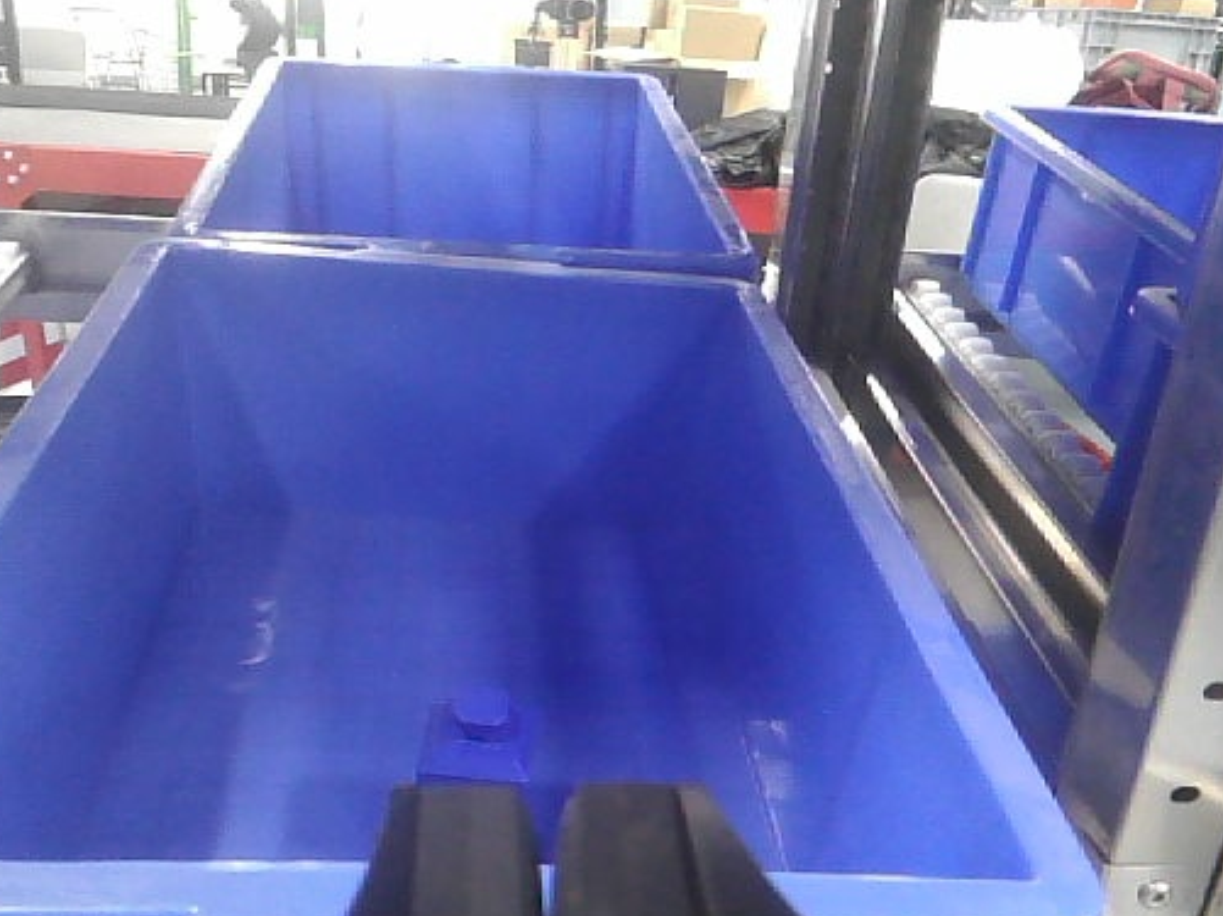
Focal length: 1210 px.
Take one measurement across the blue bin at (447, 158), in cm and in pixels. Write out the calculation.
Physical size ≈ 35.0 cm
Edges: (220, 140), (711, 179)
Size in the image = √((711 - 220)² + (179 - 140)²) = 493 px
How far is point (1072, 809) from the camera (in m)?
0.55
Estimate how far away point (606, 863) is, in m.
0.10
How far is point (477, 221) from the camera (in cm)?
111.5
